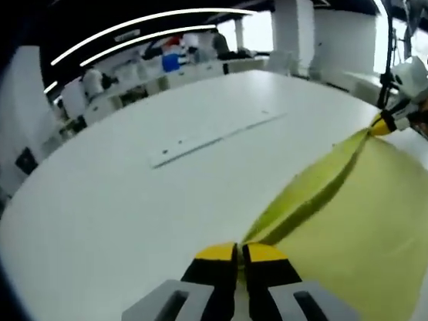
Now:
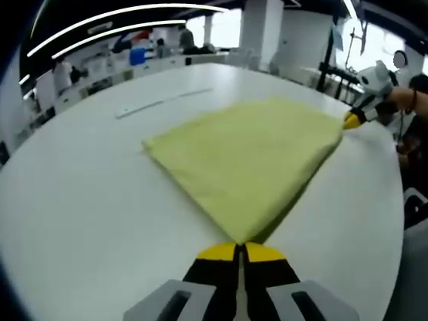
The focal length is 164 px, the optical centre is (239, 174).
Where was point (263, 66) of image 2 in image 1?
[302, 71]
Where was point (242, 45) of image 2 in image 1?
[277, 48]
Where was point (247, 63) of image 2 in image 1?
[288, 68]
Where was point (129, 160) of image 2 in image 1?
hidden
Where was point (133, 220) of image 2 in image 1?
out of view
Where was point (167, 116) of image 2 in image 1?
[242, 180]
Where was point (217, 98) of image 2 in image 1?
[303, 137]
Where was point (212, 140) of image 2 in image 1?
[343, 262]
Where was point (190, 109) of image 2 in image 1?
[277, 166]
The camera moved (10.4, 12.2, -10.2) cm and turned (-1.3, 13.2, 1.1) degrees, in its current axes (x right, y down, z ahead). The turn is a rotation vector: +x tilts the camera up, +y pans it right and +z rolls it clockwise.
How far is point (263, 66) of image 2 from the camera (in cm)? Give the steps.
Same point in image 1: (302, 71)
Lens distortion: too large to triangulate
Depth by eye ≈ 343.4 cm
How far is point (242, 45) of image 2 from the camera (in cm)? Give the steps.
Same point in image 1: (277, 48)
Lens distortion: too large to triangulate
Depth by eye ≈ 351.9 cm
